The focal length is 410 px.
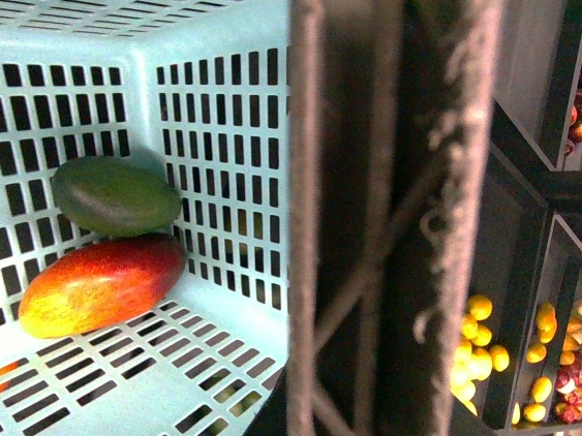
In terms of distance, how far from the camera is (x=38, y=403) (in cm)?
23.9

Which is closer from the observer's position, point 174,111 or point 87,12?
point 87,12

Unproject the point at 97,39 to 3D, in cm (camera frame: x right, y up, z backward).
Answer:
(-12.8, 11.8, -27.4)

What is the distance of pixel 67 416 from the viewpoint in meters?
0.232

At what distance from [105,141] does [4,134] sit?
0.062 meters

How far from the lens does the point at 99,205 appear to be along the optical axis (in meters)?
0.259

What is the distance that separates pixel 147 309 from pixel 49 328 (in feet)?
0.200

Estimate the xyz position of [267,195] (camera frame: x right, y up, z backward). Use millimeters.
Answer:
(-16, 15, -274)

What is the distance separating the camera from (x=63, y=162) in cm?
28.0

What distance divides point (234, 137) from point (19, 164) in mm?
137

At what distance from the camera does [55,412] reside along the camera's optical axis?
237mm

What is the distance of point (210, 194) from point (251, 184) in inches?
1.62

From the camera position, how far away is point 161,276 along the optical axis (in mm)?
294

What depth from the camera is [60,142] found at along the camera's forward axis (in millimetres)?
277

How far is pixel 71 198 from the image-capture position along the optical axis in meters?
0.255

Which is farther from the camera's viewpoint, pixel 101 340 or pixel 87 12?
pixel 101 340
